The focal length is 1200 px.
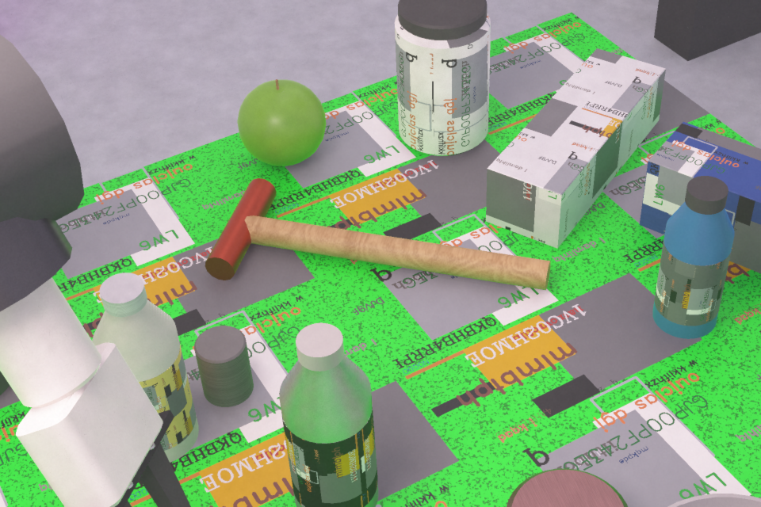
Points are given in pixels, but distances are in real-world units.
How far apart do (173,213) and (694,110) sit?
522 millimetres

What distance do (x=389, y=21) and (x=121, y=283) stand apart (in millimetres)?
2087

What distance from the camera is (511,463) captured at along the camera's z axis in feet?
2.90

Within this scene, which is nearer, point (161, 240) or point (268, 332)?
point (268, 332)

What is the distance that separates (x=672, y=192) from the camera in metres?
1.03

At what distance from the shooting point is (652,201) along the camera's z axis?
1047 mm

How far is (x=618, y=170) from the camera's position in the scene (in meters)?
1.13

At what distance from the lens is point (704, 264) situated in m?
0.91

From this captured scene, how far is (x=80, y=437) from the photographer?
0.60m

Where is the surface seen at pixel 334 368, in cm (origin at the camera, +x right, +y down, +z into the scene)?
(-2.9, 7.3, 76.5)

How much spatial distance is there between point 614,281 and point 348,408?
340 mm

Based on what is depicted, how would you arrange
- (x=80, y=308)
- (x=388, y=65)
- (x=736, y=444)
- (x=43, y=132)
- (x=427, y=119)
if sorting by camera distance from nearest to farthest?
(x=43, y=132), (x=736, y=444), (x=80, y=308), (x=427, y=119), (x=388, y=65)

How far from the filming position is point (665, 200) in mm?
1037

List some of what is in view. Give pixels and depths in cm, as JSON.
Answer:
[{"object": "jar", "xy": [442, 74], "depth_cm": 108.8}]

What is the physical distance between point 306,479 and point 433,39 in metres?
0.44

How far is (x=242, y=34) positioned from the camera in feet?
9.20

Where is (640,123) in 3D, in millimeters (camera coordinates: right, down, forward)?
(246, -123, 1136)
